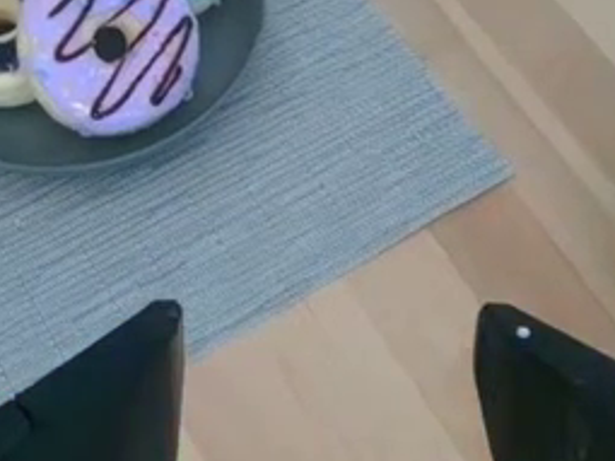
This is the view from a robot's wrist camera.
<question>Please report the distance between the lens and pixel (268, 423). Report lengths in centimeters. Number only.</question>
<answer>32.8</answer>
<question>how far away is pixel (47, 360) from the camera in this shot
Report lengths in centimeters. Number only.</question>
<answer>33.0</answer>
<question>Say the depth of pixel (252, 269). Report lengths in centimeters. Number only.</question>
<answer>35.5</answer>
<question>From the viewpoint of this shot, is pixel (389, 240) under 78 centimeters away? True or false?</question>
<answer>True</answer>
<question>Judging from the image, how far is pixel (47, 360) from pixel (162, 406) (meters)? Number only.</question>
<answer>0.261</answer>
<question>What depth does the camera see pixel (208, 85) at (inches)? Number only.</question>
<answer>15.1</answer>
